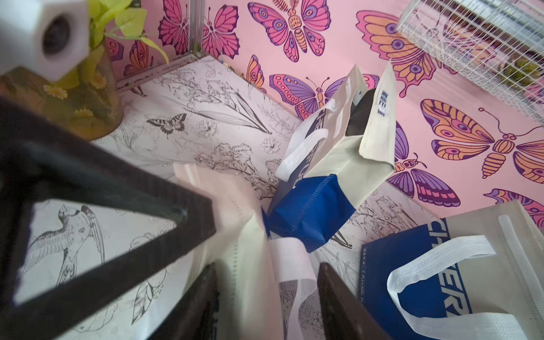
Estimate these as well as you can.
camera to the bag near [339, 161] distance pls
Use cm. 24.4 centimeters
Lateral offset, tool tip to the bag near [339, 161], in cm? 9.0 centimeters to the right
